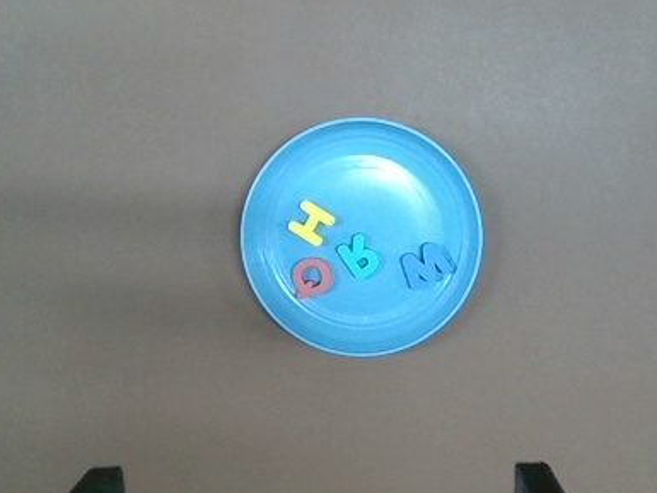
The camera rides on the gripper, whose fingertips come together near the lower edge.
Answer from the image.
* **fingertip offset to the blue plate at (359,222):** Right 1 cm, up 2 cm and forward 40 cm.
